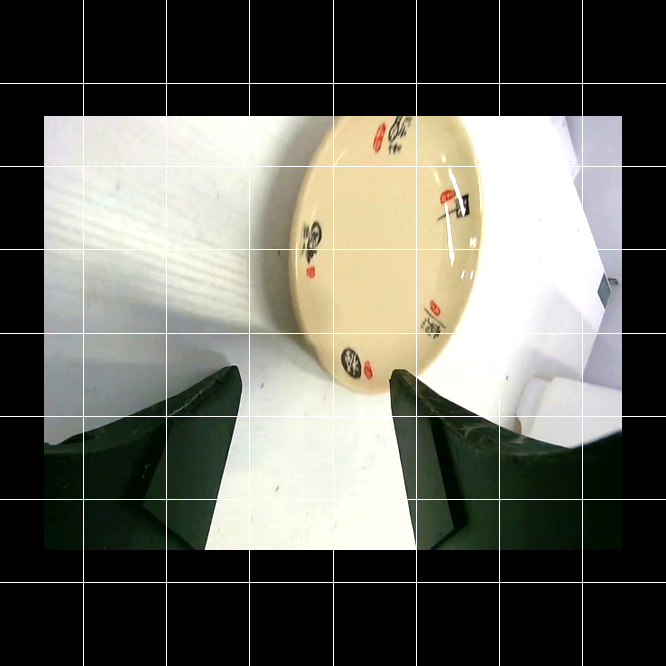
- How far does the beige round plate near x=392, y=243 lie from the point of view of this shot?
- It's about 19.2 cm away.
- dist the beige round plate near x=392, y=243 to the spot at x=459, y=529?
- About 15.0 cm, straight-line.
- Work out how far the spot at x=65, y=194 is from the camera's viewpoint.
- Close to 10.0 cm.
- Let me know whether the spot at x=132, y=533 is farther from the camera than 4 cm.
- yep
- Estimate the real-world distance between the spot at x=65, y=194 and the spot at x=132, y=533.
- Around 9.2 cm.
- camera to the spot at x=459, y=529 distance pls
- About 7.3 cm from the camera.
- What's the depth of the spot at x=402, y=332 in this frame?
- It's 21.7 cm away.
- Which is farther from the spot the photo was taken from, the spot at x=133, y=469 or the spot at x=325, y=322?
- It would be the spot at x=325, y=322.
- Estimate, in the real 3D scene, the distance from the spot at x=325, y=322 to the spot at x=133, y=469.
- Estimated: 11.3 cm.
